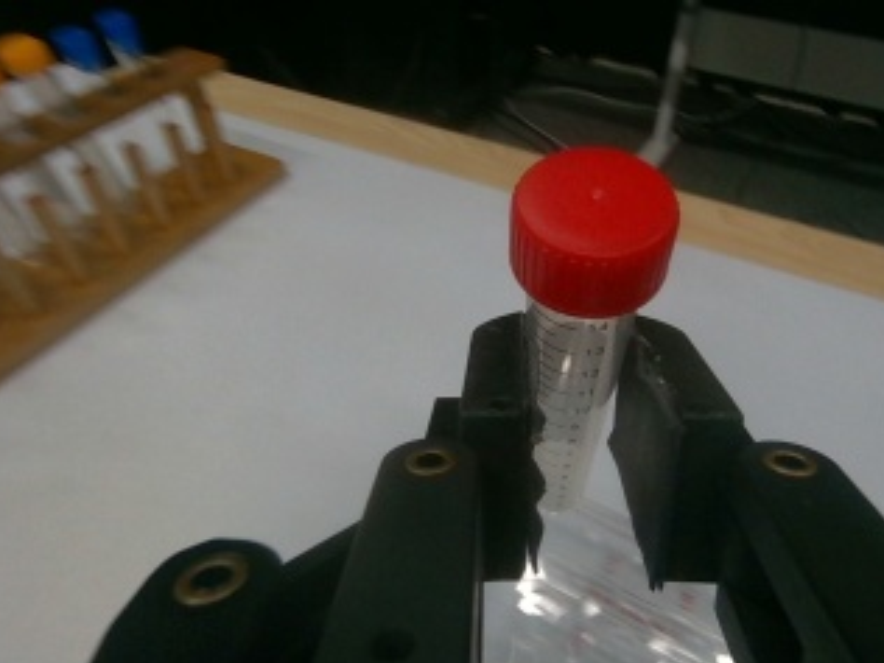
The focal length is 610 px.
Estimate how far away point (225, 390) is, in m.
0.317
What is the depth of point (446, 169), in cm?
51.6
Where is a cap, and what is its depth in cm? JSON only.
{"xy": [594, 205], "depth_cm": 6.2}
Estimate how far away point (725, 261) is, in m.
0.409
